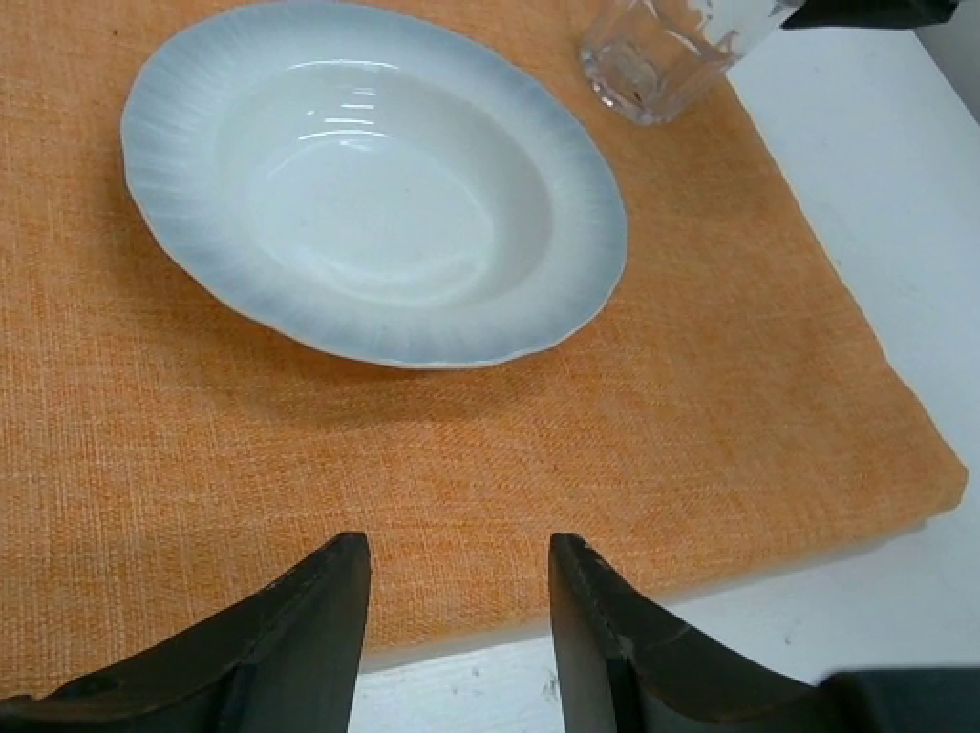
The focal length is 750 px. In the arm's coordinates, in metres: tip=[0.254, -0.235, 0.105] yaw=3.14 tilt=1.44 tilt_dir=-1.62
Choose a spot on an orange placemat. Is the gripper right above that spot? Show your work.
Orange placemat: at (113, 453)
Spot straight below the gripper: (378, 658)
Gap right in the image ≈ -0.082 m
Gap up in the image ≈ 0.053 m
Image right, in the arm's axes = (cos(yaw), sin(yaw)) = (cos(3.14), sin(3.14)) = (-1.000, 0.002)
Image up, in the arm's axes = (-sin(yaw), cos(yaw)) = (-0.002, -1.000)
Move = gap right × image right + gap up × image up = -0.082 × (-1.000, 0.002) + 0.053 × (-0.002, -1.000) = (0.082, -0.053) m
Goal = tip + move = (0.254, -0.235) + (0.082, -0.053) = (0.336, -0.288) m
Distance to move = √(0.082² + (-0.053)²) = 0.098 m
Lined up (within 0.02 m)? 0.098 ≥ 0.02, so no
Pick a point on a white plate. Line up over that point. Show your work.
White plate: at (360, 176)
Spot straight below the gripper: (378, 658)
Gap right in the image ≈ -0.024 m
Gap up in the image ≈ 0.187 m
Image right, in the arm's axes = (cos(yaw), sin(yaw)) = (cos(3.14), sin(3.14)) = (-1.000, 0.002)
Image up, in the arm's axes = (-sin(yaw), cos(yaw)) = (-0.002, -1.000)
Move = gap right × image right + gap up × image up = -0.024 × (-1.000, 0.002) + 0.187 × (-0.002, -1.000) = (0.024, -0.187) m
Goal = tip + move = (0.254, -0.235) + (0.024, -0.187) = (0.278, -0.422) m
Distance to move = √(0.024² + (-0.187)²) = 0.189 m
Already lined up (within 0.02 m)? 0.189 ≥ 0.02, so no
